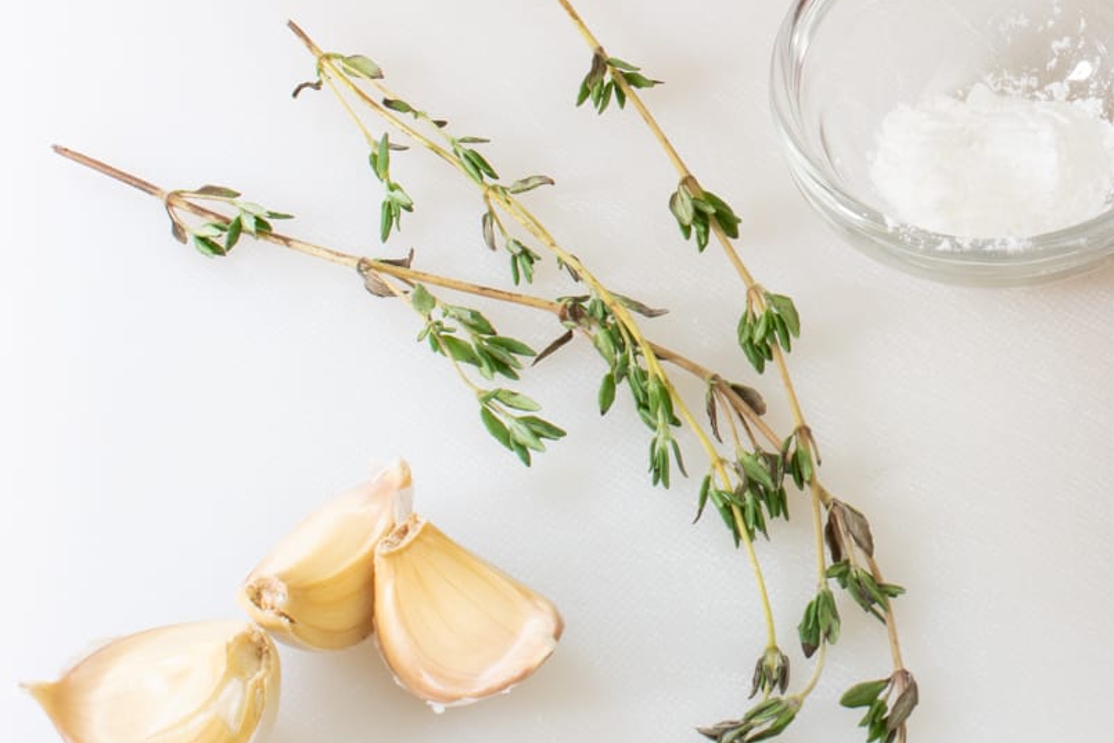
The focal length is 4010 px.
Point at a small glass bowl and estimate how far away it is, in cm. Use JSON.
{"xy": [999, 40], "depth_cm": 64.0}
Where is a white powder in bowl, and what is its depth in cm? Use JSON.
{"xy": [996, 164], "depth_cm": 61.0}
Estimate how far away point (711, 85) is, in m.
0.63
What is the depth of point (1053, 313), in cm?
60.9
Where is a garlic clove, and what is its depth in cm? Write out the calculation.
Location: (168, 703)
Opposite edges: (57, 729), (280, 677)
Span in the image = √((280 − 57)² + (729 − 677)²) = 229 px
True span ≈ 3.2 cm
Distance from the camera = focal length × true span ÷ span in the image = 4010 × 3.2 ÷ 229 = 56.0 cm
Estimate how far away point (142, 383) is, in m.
0.60
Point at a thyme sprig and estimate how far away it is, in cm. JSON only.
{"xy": [631, 372], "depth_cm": 58.3}
